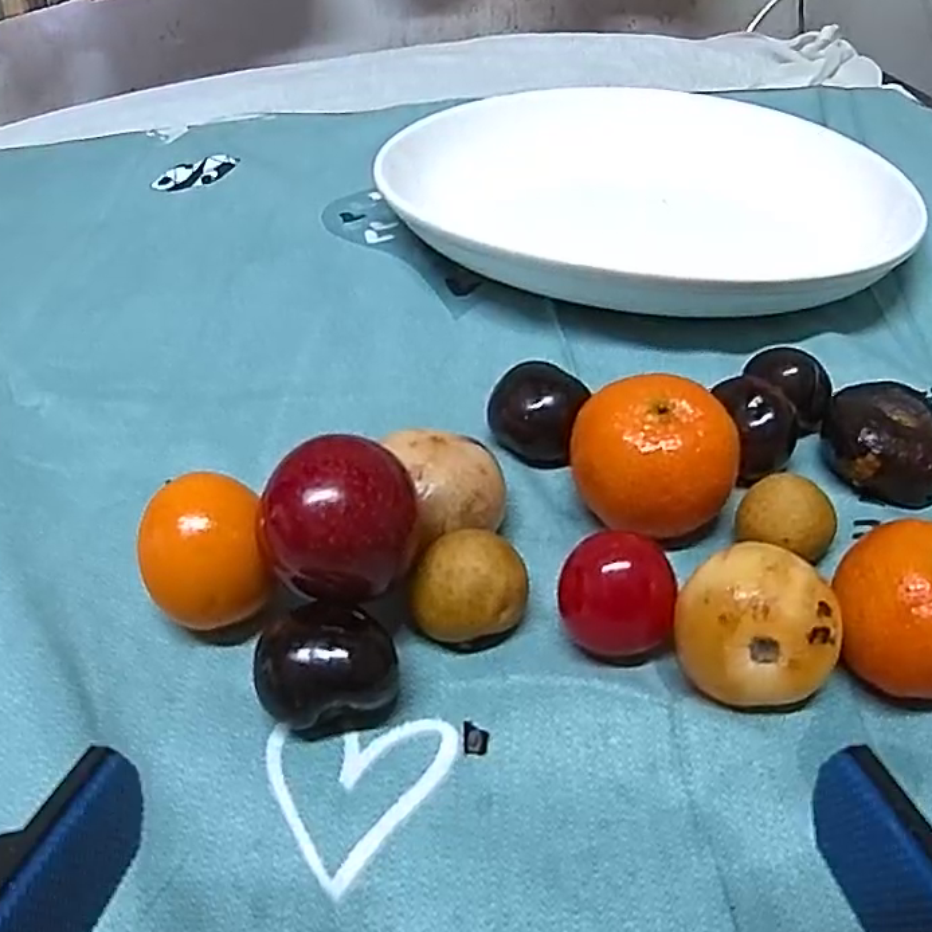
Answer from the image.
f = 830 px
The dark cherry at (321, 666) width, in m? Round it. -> 0.03 m or so.
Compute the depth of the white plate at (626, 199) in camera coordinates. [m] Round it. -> About 0.38 m.
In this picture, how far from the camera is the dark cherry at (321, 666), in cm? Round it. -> 17 cm.
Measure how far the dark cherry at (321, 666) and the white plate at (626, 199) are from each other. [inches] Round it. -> That's roughly 12 in.
